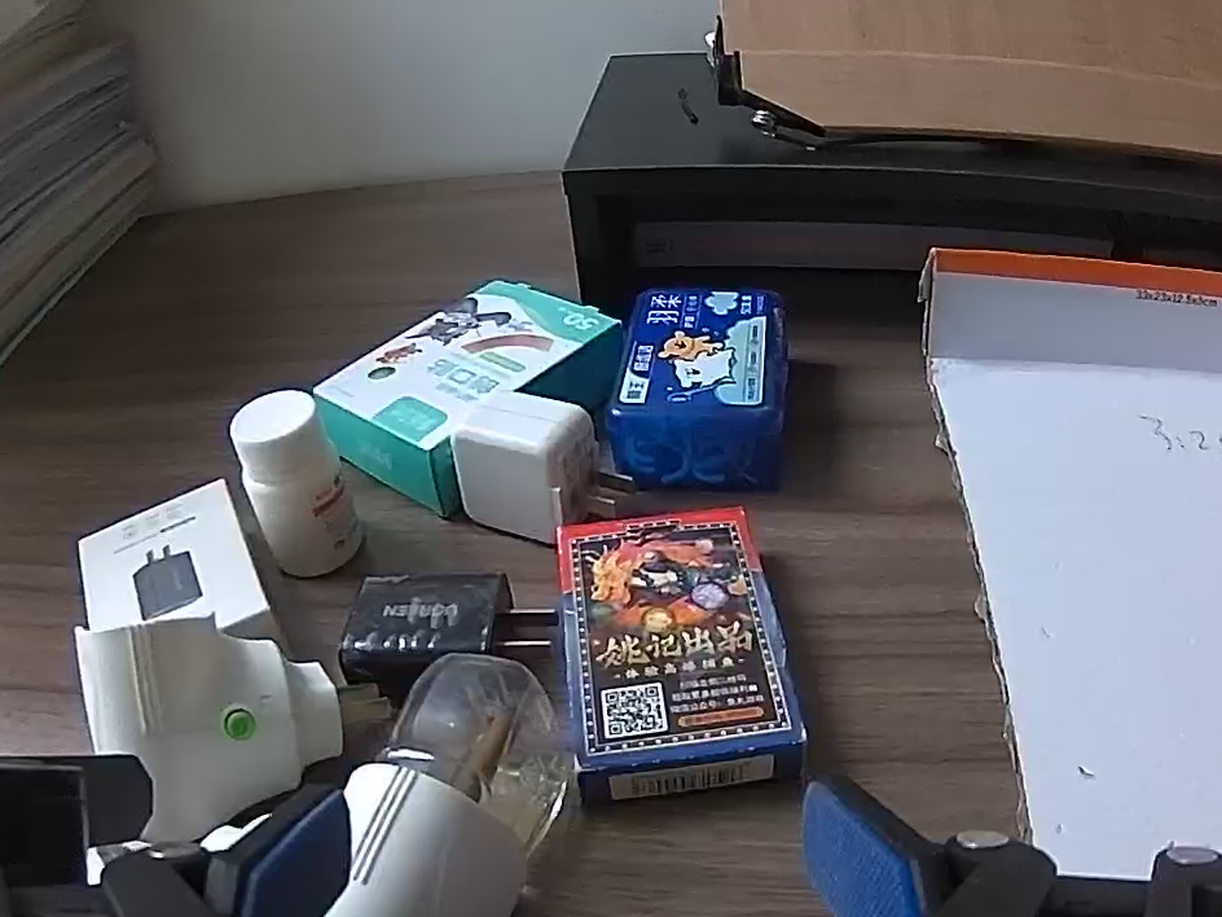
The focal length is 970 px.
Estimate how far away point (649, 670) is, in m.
0.251
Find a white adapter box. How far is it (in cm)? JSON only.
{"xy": [171, 561], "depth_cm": 29.4}
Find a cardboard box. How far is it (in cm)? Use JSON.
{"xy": [387, 415], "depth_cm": 33.0}
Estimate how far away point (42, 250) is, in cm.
49.6
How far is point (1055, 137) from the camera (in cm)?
33.7
